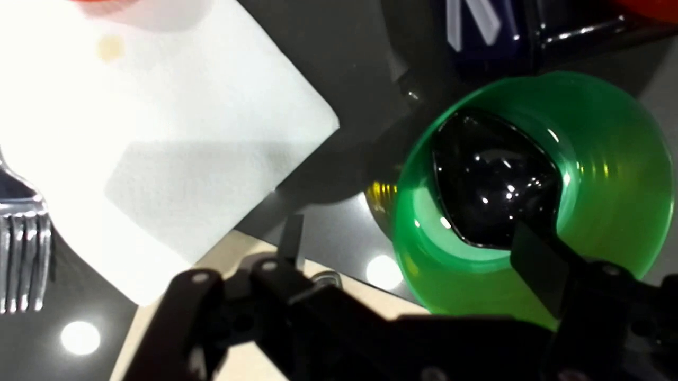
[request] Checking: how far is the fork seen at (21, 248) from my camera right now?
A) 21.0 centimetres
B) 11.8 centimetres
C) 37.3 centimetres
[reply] A) 21.0 centimetres
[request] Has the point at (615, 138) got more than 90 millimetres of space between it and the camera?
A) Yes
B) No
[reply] A) Yes
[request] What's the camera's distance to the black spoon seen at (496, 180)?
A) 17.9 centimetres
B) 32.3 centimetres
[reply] A) 17.9 centimetres
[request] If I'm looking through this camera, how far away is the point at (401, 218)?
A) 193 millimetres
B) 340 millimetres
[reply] A) 193 millimetres
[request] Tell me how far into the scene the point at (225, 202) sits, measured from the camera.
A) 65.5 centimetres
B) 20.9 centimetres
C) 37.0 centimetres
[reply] B) 20.9 centimetres
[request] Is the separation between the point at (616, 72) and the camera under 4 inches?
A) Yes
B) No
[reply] B) No
